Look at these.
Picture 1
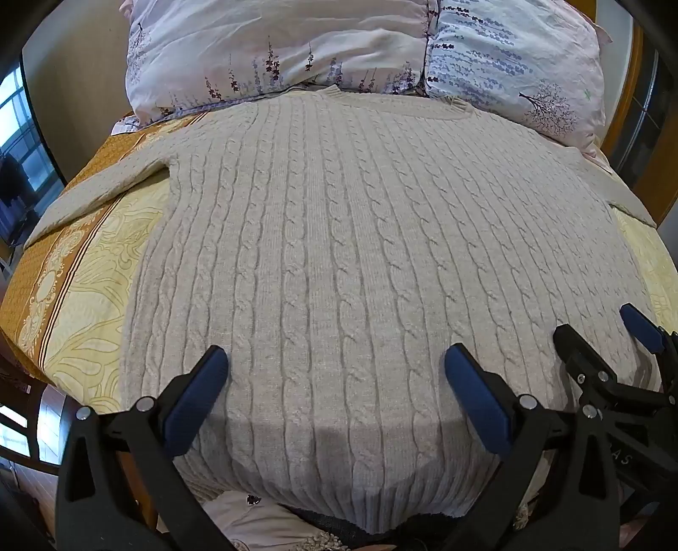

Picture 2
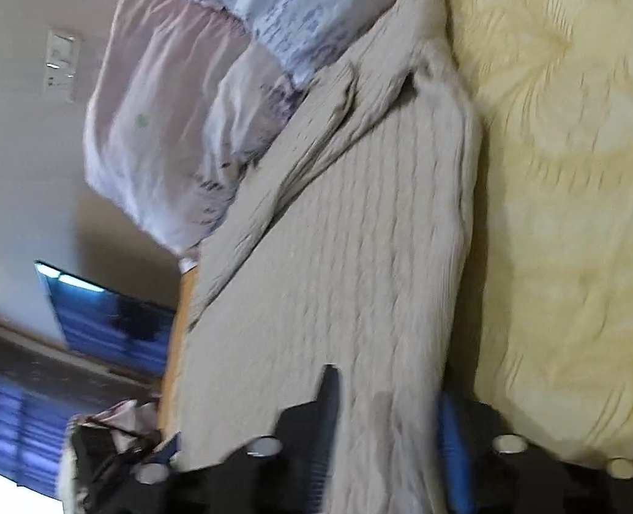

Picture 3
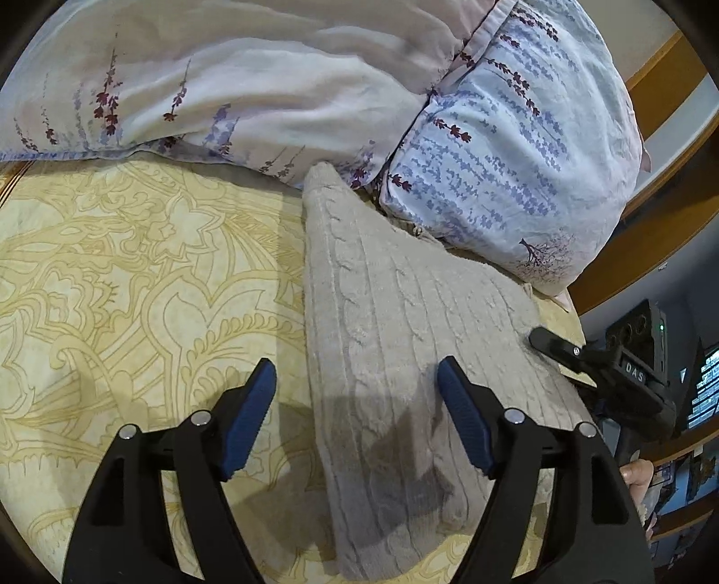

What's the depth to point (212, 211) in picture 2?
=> 25.3in.
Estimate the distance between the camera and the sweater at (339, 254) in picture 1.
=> 5.4in.
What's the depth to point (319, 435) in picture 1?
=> 3.5in.
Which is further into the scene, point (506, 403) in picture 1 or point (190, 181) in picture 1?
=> Point (190, 181) in picture 1.
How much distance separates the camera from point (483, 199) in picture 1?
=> 6.7in.
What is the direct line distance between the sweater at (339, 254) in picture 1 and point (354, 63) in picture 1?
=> 12.6in.
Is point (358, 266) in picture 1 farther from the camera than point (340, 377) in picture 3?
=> Yes.
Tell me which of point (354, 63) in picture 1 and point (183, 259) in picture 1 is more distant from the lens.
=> Point (354, 63) in picture 1.
